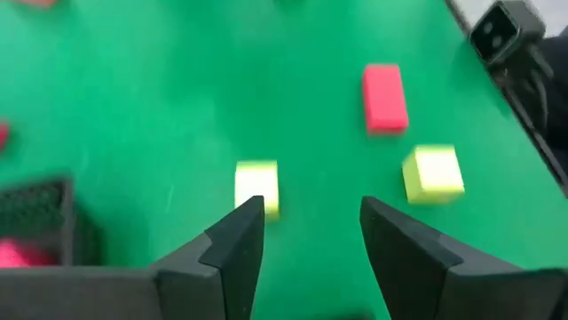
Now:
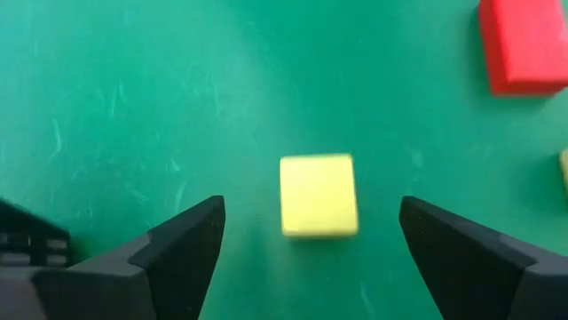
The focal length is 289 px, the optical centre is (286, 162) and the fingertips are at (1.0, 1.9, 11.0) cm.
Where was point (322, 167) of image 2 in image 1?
[259, 171]
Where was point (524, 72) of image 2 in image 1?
[380, 118]
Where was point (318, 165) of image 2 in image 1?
[256, 170]
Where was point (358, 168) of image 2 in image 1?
[283, 174]
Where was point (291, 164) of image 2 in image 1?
[241, 168]
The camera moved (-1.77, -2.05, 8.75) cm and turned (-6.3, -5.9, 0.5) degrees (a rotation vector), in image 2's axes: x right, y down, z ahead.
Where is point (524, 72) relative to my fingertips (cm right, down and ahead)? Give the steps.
In image 1: (380, 118)
Lens distortion: small
Without the rotation = (380, 118) rotated by (6.3, 5.9, -0.5) degrees = (416, 81)
Shift in x = 416 - 524 = -108 px
Pixels from centre = 416 - 286 = 130 px
Depth = (focal length * move right - pixels from centre * move ahead) / shift = (289 * (-1.77) - 130 * 8.75) / (-108) = (-511.53 - 1137.5) / (-108) = -1649.03 / (-108) = 15.3 cm
Right of the camera ~ 12.8 cm
Down from the camera ~ -4.9 cm
From the fingertips = (right, down, depth) - fingertips = (12.8, -4.9, 15.3) - (1.0, 1.9, 11.0) = (11.8, -6.8, 4.3) cm
Between the fingers? no
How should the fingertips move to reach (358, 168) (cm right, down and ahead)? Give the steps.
In image 1: (283, 174)
Lens distortion: small
Without the rotation = (283, 174) rotated by (6.3, 5.9, -0.5) degrees = (313, 142)
Shift in x = 313 - 358 = -45 px
Pixels from centre = 313 - 286 = 27 px
Depth = (focal length * move right - pixels from centre * move ahead) / shift = (289 * (-1.77) - 27 * 8.75) / (-45) = (-511.53 - 236.25) / (-45) = -747.78 / (-45) = 16.6 cm
Right of the camera = (x - centre x) * depth / focal length = (358 - 286) * 16.6 / 289 = 4.1 cm
Down from the camera = (y - centre y) * depth / focal length = (168 - 162) * 16.6 / 289 = 0.3 cm
From the fingertips = (right, down, depth) - fingertips = (4.1, 0.3, 16.6) - (1.0, 1.9, 11.0) = (3.1, -1.6, 5.6) cm
Between the fingers? no
